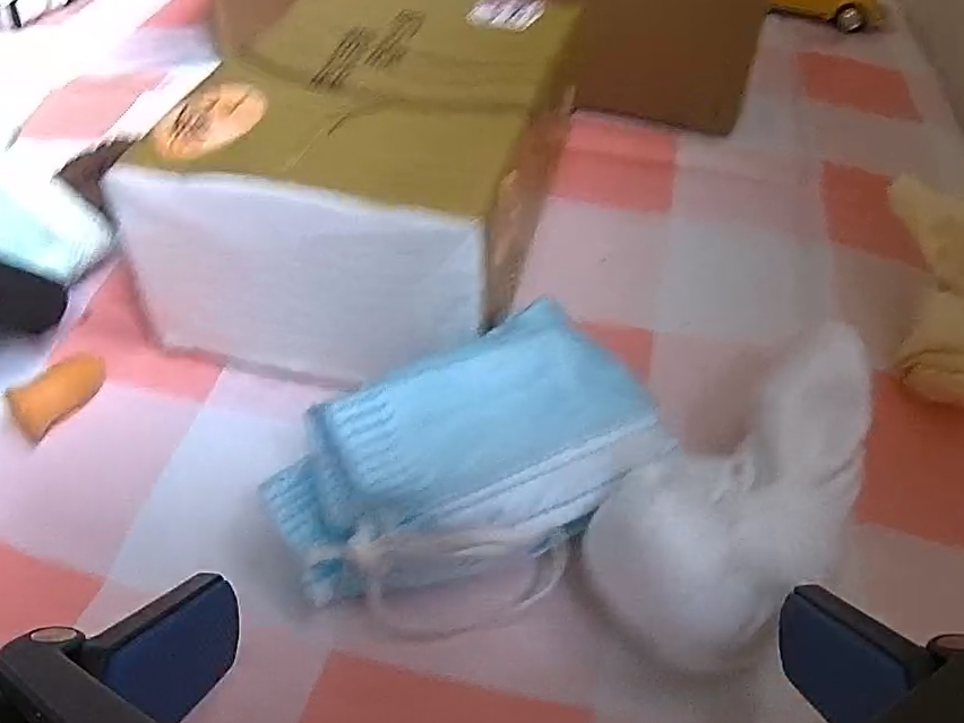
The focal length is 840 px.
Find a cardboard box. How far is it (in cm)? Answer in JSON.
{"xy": [336, 211], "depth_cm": 17.5}
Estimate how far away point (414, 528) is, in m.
0.16
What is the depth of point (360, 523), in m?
0.16
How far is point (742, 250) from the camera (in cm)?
26.3
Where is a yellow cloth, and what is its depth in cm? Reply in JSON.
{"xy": [958, 349], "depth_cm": 20.6}
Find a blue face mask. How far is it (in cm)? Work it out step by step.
Pixel: (481, 456)
Edges: (303, 560), (649, 397)
Size in pixels = √((649 - 303)² + (560 - 397)²) = 382 px
Real size ≈ 7.8 cm
Depth = focal length · real size / size in pixels = 840 · 7.8 / 382 = 17.2 cm
